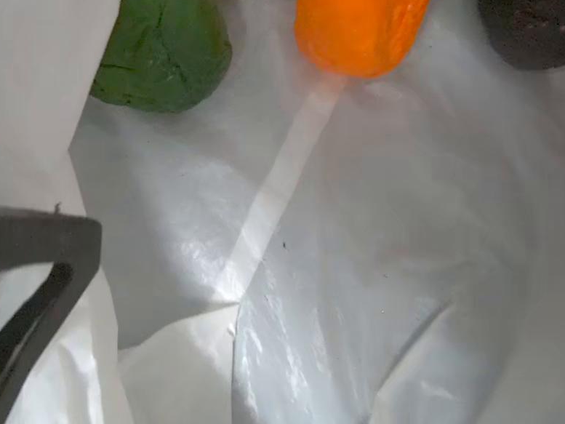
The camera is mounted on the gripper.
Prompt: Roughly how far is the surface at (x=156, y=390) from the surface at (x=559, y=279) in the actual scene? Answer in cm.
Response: 17.9 centimeters

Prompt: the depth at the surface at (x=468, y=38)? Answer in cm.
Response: 22.6 centimeters

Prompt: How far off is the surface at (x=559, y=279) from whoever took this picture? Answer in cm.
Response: 22.7 centimeters

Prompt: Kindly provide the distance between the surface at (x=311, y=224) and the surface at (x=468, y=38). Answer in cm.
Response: 10.5 centimeters

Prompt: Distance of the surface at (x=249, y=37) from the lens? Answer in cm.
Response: 21.9 centimeters

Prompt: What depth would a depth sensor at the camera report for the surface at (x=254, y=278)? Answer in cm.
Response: 21.7 centimeters

